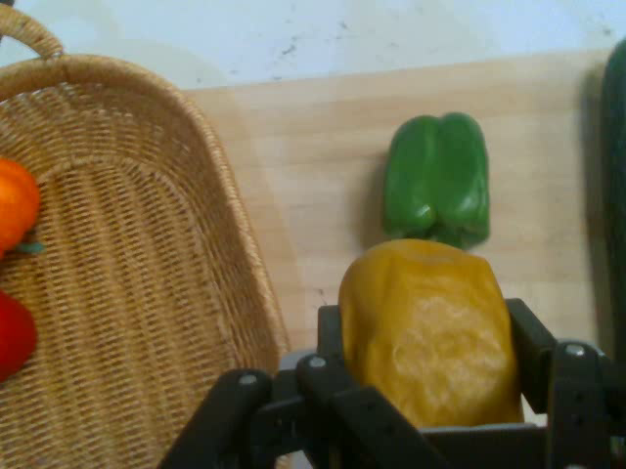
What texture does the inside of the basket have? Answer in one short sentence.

It has a ribbed, woven texture.

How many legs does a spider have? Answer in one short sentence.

A spider has eight legs.

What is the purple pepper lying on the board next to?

The pepper lying on the board is green, not purple, and it is next to the yellow-brown item in the gripper.

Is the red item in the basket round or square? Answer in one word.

Round

which is deeper the spot at pixel (394, 253) or the spot at pixel (67, 126)
Tell me briefly.

The farther one is the spot at pixel (67, 126).

